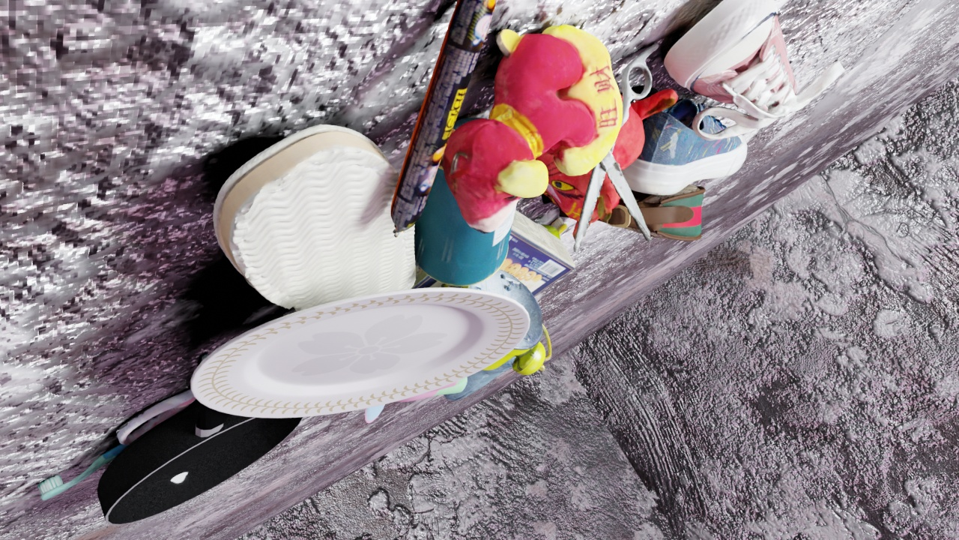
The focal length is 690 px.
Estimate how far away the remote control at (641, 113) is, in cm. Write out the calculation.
Edge pixels: (550, 178), (670, 103)
Actual size across the view ≈ 12.9 cm
Apparent size = √((670 − 550)² + (178 − 103)²) = 142 px
Distance from the camera = focal length × actual size ÷ apparent size = 690 × 12.9 ÷ 142 = 62.7 cm
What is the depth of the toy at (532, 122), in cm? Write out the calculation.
Edge pixels: (501, 31), (500, 226)
Actual size across the view ≈ 11.3 cm
Apparent size = √((501 − 500)² + (226 − 31)²) = 195 px
Distance from the camera = focal length × actual size ÷ apparent size = 690 × 11.3 ÷ 195 = 40.0 cm
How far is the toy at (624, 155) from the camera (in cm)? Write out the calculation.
Edge pixels: (549, 173), (677, 98)
Actual size across the view ≈ 11.7 cm
Apparent size = √((677 − 549)² + (173 − 98)²) = 148 px
Distance from the camera = focal length × actual size ÷ apparent size = 690 × 11.7 ÷ 148 = 54.5 cm
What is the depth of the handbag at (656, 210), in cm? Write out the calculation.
Edge pixels: (598, 220), (702, 227)
Actual size across the view ≈ 10.9 cm
Apparent size = √((702 − 598)² + (227 − 220)²) = 104 px
Distance from the camera = focal length × actual size ÷ apparent size = 690 × 10.9 ÷ 104 = 72.3 cm
